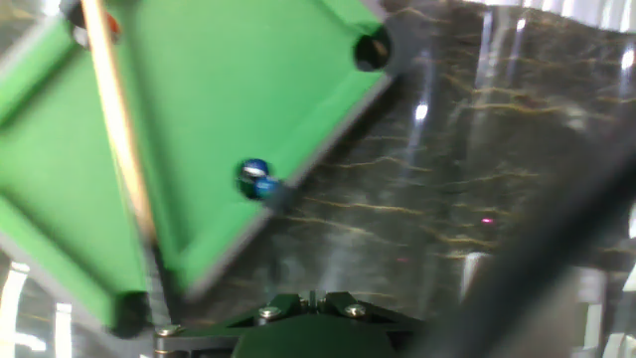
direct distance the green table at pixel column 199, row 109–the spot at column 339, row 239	17.2 centimeters
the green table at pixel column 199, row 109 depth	37.1 centimeters
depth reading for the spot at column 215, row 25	37.3 centimeters
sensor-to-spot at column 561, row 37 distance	43.4 centimeters
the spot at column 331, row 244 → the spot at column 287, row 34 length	19.2 centimeters
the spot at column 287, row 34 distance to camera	37.4 centimeters
